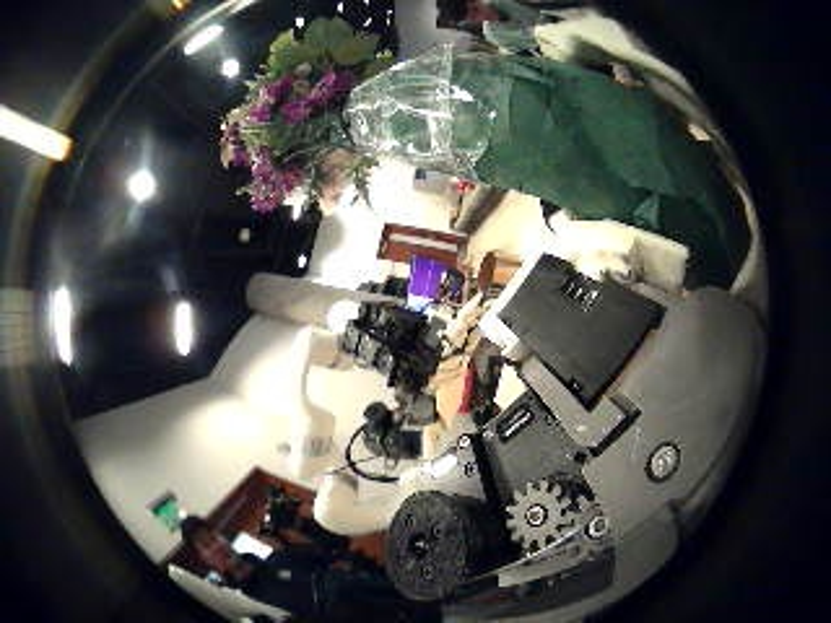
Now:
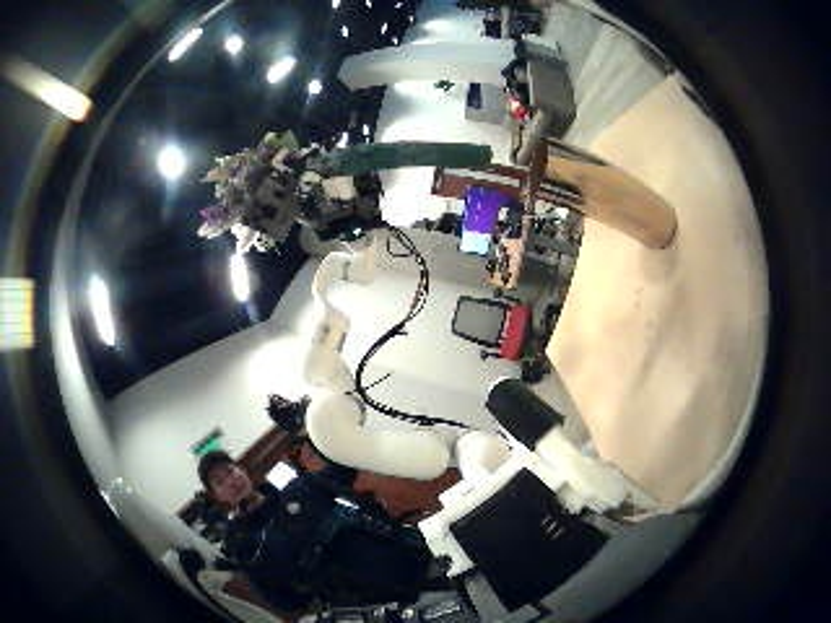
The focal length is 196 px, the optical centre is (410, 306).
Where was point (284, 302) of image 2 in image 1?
[225, 361]
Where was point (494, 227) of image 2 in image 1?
[437, 291]
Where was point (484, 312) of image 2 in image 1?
hidden
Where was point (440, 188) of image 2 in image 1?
[385, 253]
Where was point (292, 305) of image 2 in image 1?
[233, 365]
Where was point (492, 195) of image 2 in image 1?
[434, 265]
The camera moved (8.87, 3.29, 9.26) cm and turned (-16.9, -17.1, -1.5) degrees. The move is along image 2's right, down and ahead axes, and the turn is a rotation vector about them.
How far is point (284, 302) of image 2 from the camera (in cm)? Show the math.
Match in image 1: (225, 361)
Lens distortion: too large to triangulate
Depth: about 242.8 cm
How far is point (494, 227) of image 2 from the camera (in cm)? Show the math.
Match in image 1: (437, 291)
Lens distortion: too large to triangulate
Depth: about 176.5 cm
